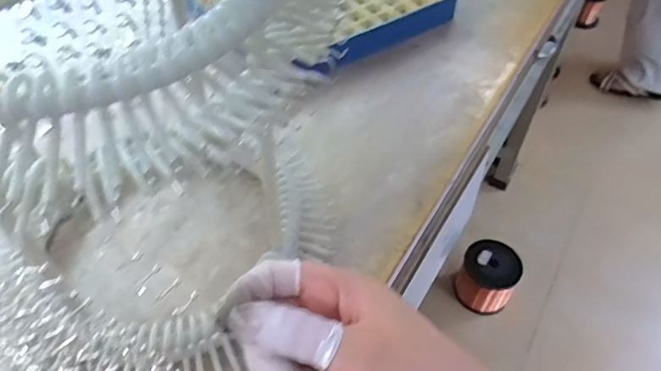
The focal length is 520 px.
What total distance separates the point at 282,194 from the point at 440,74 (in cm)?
26.7

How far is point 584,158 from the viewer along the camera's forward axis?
134.3cm

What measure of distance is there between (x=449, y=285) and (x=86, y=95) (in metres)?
1.134

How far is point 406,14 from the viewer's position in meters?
0.618

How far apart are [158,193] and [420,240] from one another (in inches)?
8.88

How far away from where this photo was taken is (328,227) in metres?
0.411

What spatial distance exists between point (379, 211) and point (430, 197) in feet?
0.155

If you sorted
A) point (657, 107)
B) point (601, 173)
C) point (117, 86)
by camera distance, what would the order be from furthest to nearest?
point (657, 107) > point (601, 173) > point (117, 86)

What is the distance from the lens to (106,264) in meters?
0.388

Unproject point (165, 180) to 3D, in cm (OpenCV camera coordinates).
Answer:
(-14.4, -0.4, 45.6)

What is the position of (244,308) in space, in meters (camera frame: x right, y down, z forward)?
(-0.036, 0.051, 0.218)

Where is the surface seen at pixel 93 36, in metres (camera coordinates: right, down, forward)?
(-0.187, -0.117, 0.413)

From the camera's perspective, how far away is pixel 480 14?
658 mm

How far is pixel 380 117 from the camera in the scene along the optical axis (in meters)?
0.516

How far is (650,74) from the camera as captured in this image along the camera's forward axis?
194.3 cm

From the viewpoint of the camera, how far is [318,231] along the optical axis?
40.3cm

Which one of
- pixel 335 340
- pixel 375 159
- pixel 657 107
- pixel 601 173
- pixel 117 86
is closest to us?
pixel 117 86

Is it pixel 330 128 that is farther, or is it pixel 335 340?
pixel 330 128

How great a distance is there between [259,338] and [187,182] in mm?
268

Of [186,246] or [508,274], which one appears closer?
[186,246]

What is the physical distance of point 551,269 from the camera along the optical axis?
1.380 metres

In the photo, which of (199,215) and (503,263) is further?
(503,263)

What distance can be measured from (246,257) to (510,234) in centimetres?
116.0
